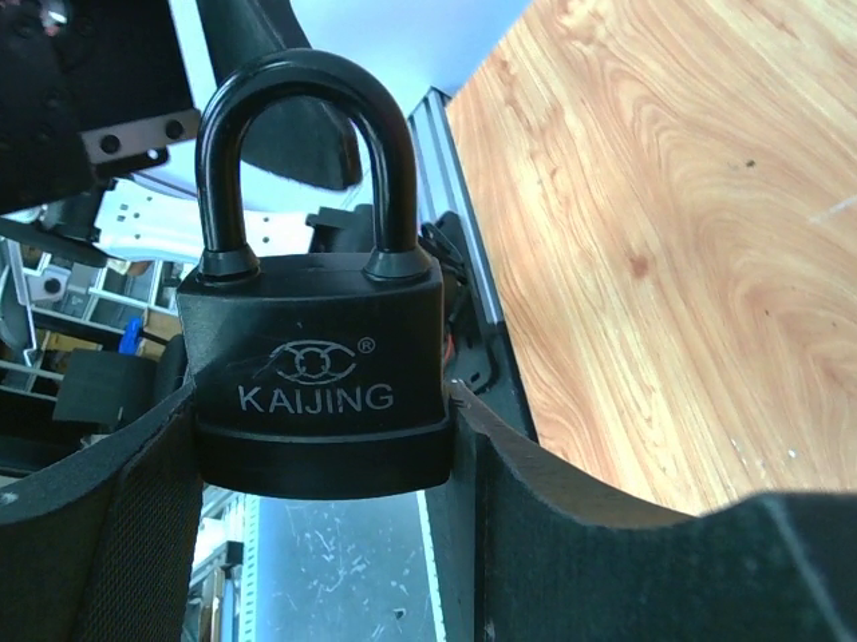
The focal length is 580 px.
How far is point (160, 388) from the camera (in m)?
3.416
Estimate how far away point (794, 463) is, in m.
0.267
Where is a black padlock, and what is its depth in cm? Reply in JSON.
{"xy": [309, 327], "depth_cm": 10.8}
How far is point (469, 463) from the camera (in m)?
0.101
